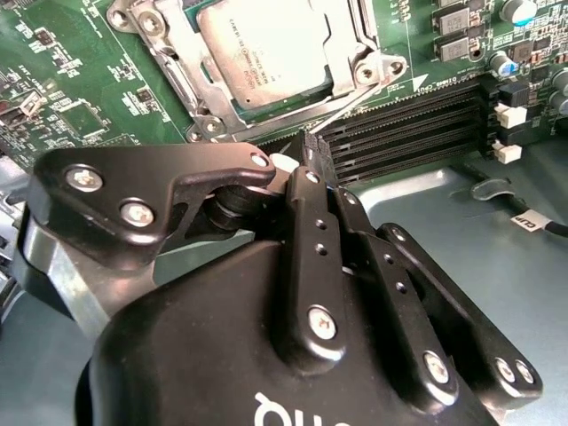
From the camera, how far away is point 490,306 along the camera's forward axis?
5.47 inches

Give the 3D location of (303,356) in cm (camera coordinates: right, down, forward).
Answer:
(0.4, 2.6, 6.4)

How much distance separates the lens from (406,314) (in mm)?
82

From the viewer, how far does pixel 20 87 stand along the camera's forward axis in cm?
15.1

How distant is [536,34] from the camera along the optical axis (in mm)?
138

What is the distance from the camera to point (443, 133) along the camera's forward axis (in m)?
0.167

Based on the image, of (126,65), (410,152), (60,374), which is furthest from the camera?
(60,374)

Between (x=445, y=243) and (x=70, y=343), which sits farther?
(x=70, y=343)

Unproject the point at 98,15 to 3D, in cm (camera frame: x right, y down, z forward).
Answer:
(-7.0, -7.4, 13.2)

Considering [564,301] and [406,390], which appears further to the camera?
[564,301]

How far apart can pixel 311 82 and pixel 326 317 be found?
104 mm

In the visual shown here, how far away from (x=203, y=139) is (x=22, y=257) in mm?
105

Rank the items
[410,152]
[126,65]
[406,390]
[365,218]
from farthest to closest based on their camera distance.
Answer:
[410,152], [126,65], [365,218], [406,390]

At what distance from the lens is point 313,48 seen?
0.135 metres

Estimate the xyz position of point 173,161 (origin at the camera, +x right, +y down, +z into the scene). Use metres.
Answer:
(-0.028, -0.013, 0.092)

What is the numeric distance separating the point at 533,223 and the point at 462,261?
0.033 meters

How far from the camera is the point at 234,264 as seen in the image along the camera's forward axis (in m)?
0.081

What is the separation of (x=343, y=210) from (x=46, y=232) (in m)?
0.085

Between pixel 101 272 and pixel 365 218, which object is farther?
pixel 365 218

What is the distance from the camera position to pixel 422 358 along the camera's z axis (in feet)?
0.236

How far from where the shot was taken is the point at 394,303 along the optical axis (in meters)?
0.083

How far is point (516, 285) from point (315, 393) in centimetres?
11.8

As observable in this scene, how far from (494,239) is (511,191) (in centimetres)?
2.7
